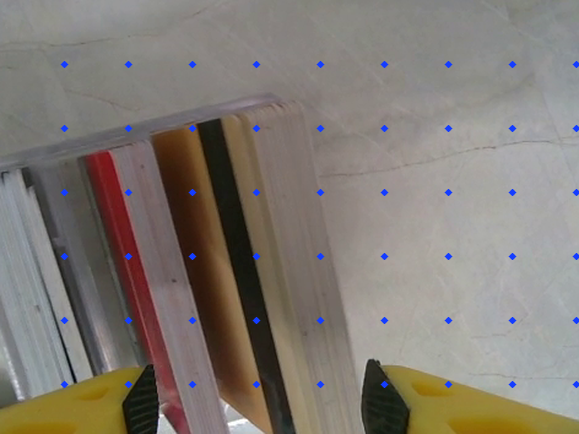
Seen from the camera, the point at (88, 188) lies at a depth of 11.4 cm.
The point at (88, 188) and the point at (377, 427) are 8.3 cm apart.
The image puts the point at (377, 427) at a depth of 8.5 cm.
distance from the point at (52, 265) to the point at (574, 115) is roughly 17.4 cm
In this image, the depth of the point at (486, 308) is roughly 18.7 cm.
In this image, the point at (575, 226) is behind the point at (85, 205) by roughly 6.7 cm.
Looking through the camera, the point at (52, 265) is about 11.7 cm away.
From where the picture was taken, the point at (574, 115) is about 17.3 cm away.
